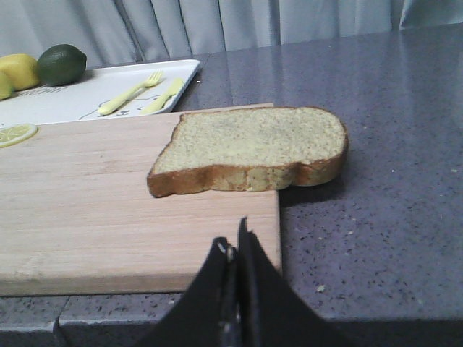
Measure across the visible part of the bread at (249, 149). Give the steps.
True size: about 14.1 cm
Opposite edges: (160, 155), (347, 144)
Size in the image = sqrt((347 - 160)^2 + (155 - 144)^2) = 187 px
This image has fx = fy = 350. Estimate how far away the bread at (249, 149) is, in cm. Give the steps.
Distance from the camera = focal length * true size / size in the image = 350 * 14.1 / 187 = 26.4 cm
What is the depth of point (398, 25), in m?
0.675
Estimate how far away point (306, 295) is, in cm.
18.4
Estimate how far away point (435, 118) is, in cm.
33.7
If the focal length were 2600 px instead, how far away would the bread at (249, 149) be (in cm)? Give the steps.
Distance from the camera = focal length * true size / size in the image = 2600 * 14.1 / 187 = 196.0 cm
